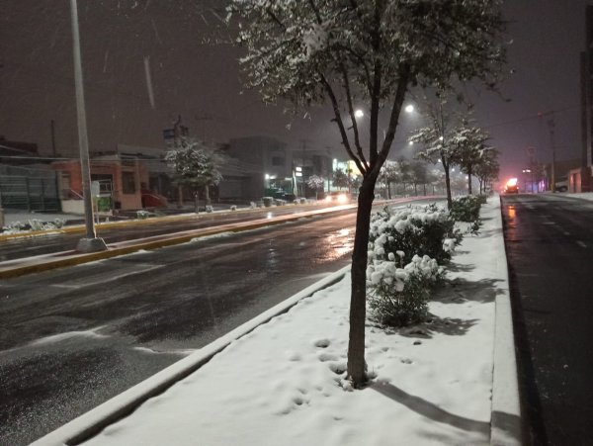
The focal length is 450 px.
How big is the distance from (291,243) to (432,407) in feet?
38.7

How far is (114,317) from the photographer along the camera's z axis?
6.35 meters

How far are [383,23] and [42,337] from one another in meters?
5.29

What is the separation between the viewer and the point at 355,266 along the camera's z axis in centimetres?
380

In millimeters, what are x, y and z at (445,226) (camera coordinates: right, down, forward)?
(2726, 72, 8219)

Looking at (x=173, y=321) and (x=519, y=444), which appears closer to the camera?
(x=519, y=444)

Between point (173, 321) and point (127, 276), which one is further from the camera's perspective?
point (127, 276)

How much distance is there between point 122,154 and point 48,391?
46.4 metres

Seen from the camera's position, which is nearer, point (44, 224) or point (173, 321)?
point (173, 321)

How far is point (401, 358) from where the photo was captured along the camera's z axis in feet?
13.6

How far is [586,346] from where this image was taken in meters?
4.67

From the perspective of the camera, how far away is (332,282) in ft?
26.0

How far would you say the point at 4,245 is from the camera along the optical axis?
59.3 feet

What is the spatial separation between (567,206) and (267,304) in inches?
1187

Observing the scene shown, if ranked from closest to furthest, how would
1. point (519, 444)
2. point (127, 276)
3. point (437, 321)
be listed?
point (519, 444) → point (437, 321) → point (127, 276)

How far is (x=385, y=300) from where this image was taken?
523 centimetres

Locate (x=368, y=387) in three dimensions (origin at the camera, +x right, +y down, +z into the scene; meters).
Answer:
(0.58, 1.33, 3.64)

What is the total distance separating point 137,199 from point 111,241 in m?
29.4

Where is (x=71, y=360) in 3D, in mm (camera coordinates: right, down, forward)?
(-2380, 1454, 4746)

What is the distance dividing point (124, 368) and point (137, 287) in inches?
164

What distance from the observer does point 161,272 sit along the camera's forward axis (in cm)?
1000

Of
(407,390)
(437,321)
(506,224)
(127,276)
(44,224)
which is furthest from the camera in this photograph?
(44,224)

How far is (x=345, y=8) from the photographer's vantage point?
358 cm
